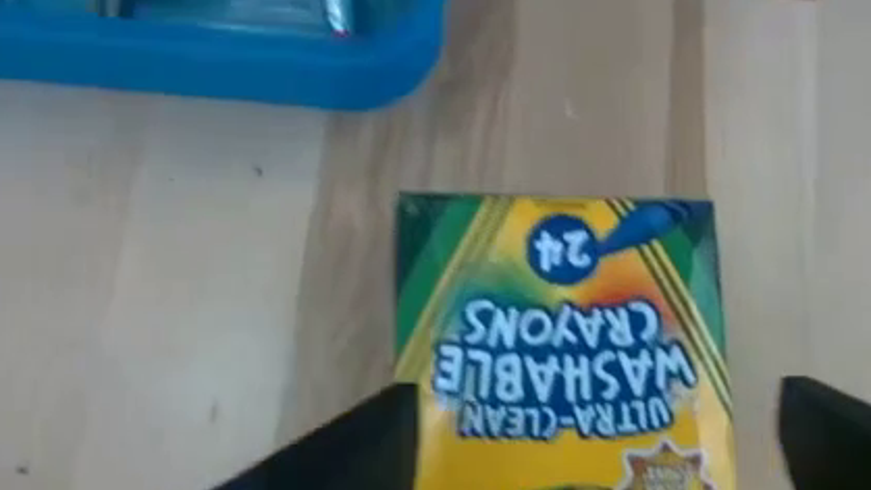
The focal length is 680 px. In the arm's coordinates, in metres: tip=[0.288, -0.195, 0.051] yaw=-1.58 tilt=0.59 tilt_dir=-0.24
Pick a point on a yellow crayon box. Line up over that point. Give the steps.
Yellow crayon box: at (562, 422)
Going straight down, the gripper lands at: (567, 416)
Error right in the picture ≈ -0.001 m
Error up in the picture ≈ -0.001 m
Picture right, in the arm's axes = (cos(yaw), sin(yaw)) = (cos(-1.58), sin(-1.58)) = (-0.009, -1.000)
Picture up, in the arm's axes = (-sin(yaw), cos(yaw)) = (1.000, -0.009)
Move = error right × picture right + error up × picture up = -0.001 × (-0.009, -1.000) + (-0.001) × (1.000, -0.009) = (-0.001, 0.001) m
New position = tip + move = (0.288, -0.195) + (-0.001, 0.001) = (0.287, -0.194) m
Distance to move = √((-0.001)² + 0.001²) = 0.001 m
Lined up already (within 0.02 m)? 0.001 < 0.02, so yes
